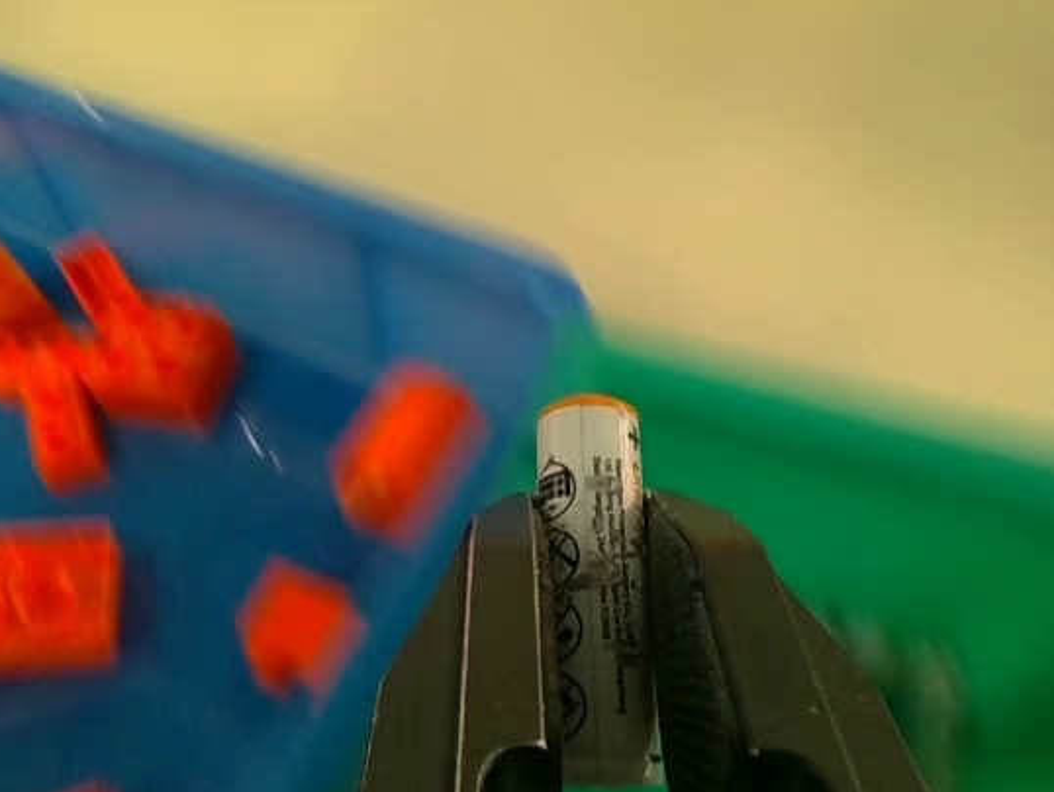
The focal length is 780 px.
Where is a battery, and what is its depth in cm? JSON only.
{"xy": [594, 587], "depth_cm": 8.8}
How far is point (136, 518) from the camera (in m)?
0.203
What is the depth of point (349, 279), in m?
0.199
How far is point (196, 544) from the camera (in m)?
0.199
